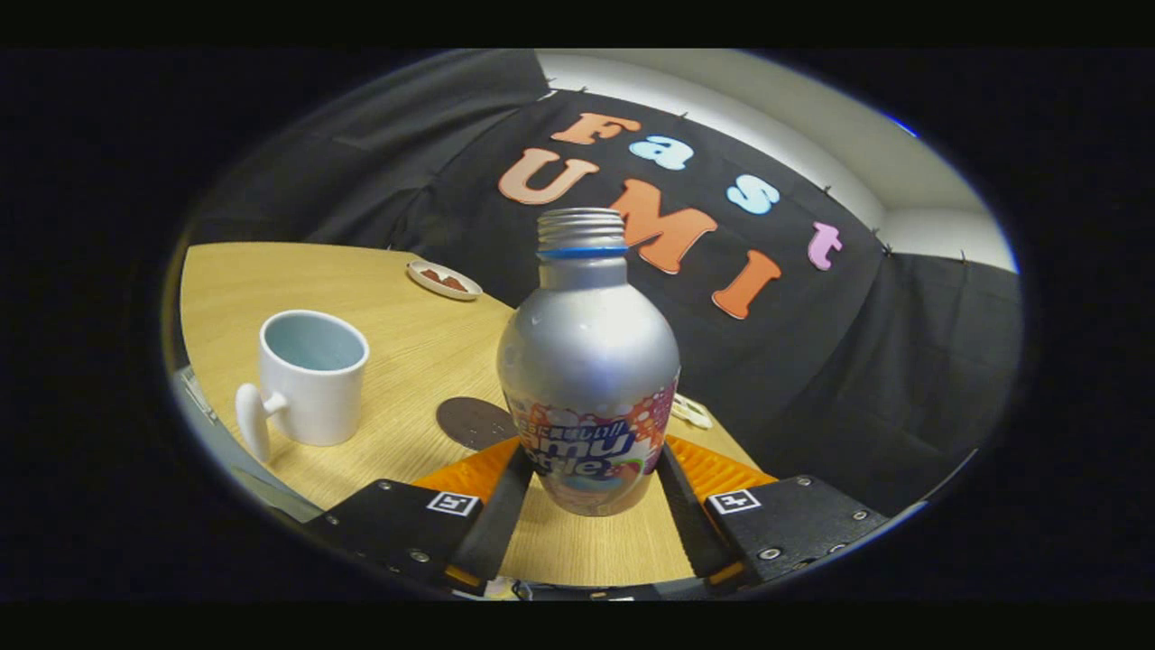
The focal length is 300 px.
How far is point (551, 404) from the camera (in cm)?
9.0
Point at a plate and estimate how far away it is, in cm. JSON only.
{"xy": [447, 290], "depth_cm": 58.8}
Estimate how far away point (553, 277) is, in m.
0.092
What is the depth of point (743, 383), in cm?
88.6
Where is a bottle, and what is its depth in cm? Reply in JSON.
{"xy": [587, 348], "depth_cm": 8.5}
